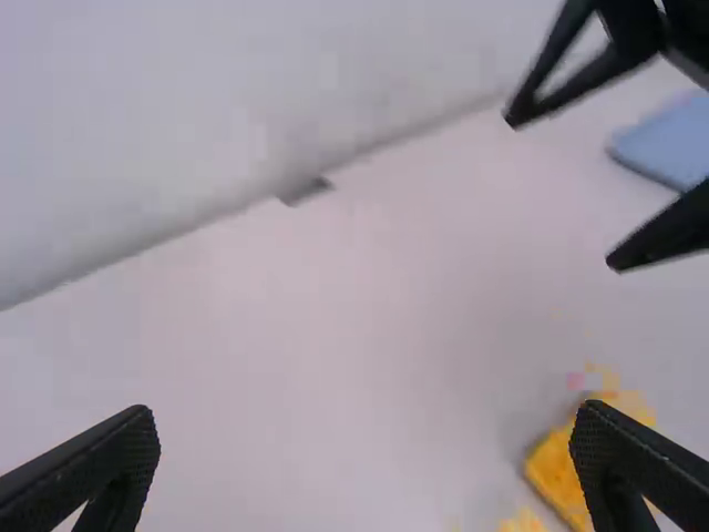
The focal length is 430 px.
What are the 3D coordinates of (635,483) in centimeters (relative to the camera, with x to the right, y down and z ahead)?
(4.7, 3.7, 7.4)

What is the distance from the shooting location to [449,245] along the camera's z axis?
453 mm

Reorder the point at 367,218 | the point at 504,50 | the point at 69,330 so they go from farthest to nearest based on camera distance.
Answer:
the point at 504,50
the point at 367,218
the point at 69,330

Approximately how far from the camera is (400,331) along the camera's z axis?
377 millimetres

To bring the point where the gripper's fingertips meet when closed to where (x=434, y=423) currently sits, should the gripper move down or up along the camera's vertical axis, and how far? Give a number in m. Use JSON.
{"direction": "down", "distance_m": 0.079}

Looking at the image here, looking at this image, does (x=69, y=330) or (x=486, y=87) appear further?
(x=486, y=87)

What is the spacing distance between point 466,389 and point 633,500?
0.264 metres

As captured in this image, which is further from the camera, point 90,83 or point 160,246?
point 160,246

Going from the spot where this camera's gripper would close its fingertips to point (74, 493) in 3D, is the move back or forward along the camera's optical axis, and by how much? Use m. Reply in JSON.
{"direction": "back", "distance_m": 0.026}

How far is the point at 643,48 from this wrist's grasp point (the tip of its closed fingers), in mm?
227

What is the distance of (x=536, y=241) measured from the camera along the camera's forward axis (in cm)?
45.9

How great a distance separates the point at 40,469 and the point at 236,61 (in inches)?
16.38

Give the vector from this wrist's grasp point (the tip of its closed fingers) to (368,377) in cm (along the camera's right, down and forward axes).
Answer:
(0.3, 5.1, 25.1)

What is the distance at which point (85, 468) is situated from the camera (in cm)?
7.1

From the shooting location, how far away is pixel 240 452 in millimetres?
304

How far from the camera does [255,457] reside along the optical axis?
30.2 centimetres

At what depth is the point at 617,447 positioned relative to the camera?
7.8 centimetres

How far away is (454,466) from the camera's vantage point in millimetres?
298

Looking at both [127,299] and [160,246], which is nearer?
[127,299]

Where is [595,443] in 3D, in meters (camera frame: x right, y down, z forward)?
(0.046, 0.035, 0.086)

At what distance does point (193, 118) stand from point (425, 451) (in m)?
0.361

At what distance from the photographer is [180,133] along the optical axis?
414 mm

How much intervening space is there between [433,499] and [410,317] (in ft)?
0.496

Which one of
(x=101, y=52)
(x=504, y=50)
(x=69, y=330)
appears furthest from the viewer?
(x=504, y=50)

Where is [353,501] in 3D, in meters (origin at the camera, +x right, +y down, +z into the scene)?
(-0.007, 0.152, 0.282)

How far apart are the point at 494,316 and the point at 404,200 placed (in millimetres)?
186

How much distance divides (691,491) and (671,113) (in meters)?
0.775
